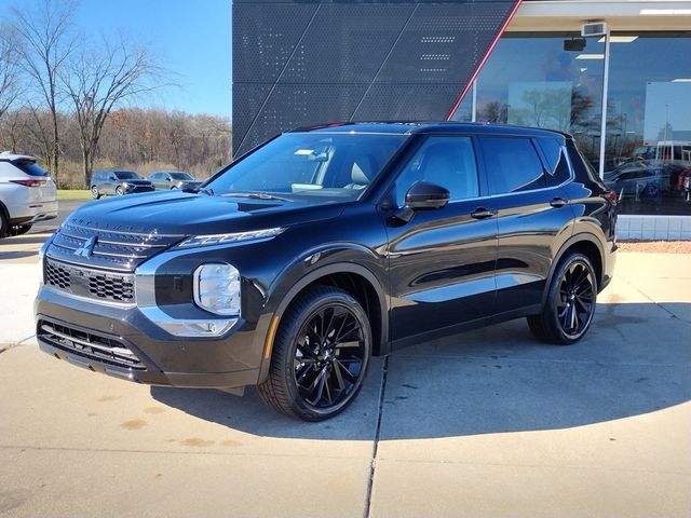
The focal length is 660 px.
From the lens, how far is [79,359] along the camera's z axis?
145 inches

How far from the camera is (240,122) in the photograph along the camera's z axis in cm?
1214

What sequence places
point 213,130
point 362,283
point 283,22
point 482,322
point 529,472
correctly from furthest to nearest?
point 213,130
point 283,22
point 482,322
point 362,283
point 529,472

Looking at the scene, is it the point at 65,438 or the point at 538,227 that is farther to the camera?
the point at 538,227

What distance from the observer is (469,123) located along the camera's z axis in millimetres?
5133

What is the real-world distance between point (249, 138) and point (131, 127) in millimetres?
67073

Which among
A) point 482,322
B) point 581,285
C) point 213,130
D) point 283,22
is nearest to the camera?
point 482,322

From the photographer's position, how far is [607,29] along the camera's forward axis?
40.8 feet

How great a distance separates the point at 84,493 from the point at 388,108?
9822mm

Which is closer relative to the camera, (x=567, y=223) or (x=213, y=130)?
(x=567, y=223)

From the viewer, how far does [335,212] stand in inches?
156

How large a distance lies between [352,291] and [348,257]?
379mm

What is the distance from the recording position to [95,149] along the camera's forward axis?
62312 mm

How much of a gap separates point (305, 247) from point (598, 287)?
3.60m

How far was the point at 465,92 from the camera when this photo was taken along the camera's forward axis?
38.6 feet

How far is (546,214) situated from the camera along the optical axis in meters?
5.39

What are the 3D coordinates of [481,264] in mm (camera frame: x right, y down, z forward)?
(994, 44, 4828)

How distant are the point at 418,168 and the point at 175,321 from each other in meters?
2.02

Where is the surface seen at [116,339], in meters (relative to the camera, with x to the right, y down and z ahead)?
(-1.22, 0.43, 3.49)

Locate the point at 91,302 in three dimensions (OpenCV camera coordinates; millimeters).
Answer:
(-1406, 242, 3637)

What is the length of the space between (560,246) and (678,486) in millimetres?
2559

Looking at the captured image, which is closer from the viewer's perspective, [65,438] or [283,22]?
[65,438]

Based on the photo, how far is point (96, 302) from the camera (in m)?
3.61
